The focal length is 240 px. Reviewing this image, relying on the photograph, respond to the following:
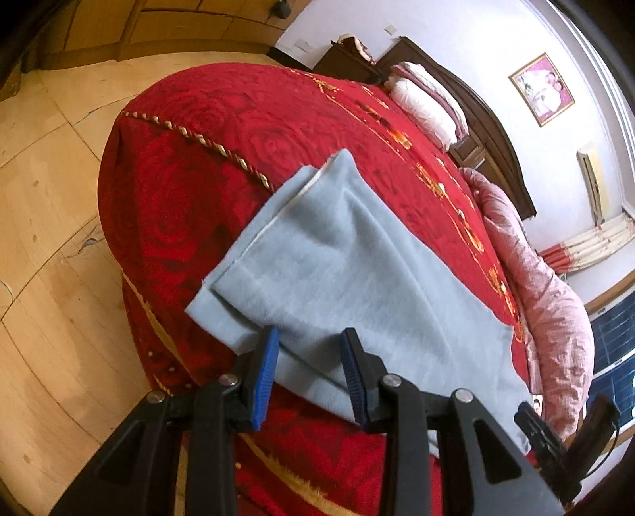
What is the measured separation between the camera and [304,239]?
0.440 feet

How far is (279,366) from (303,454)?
52 mm

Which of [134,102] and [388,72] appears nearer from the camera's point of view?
[134,102]

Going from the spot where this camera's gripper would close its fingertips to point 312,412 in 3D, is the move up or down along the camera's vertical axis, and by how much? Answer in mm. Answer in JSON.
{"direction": "down", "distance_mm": 38}

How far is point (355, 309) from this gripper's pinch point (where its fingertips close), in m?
0.031

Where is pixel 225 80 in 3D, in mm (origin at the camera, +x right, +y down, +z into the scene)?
(-79, -183, 171)

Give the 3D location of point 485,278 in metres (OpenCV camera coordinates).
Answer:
(0.347, 0.014, 0.379)

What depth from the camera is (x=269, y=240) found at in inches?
4.96

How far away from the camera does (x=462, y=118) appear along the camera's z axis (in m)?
1.144

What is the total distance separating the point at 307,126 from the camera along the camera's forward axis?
196 mm

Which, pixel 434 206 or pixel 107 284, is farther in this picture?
pixel 107 284

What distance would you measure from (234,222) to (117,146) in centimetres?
15.1

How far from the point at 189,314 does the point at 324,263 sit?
0.250 ft

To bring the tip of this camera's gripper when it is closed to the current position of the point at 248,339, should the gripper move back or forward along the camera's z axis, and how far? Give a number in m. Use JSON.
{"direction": "back", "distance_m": 0.020}

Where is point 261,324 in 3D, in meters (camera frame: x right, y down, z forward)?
(-0.022, 0.025, 0.112)

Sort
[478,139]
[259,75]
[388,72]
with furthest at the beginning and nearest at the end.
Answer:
[478,139]
[388,72]
[259,75]

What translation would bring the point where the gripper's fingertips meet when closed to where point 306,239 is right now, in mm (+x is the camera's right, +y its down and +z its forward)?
(0, -53, 4)

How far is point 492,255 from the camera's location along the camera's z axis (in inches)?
24.78

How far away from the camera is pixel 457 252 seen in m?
0.297

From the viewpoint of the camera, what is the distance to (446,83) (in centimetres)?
133.6

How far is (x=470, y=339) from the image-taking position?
0.671 ft

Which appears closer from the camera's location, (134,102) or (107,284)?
(134,102)

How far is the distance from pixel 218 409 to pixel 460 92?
7.925 ft

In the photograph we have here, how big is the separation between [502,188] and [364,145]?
2348 mm

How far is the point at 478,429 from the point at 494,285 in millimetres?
527

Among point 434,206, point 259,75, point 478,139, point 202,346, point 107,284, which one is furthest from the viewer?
point 478,139

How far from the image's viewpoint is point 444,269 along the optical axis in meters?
0.200
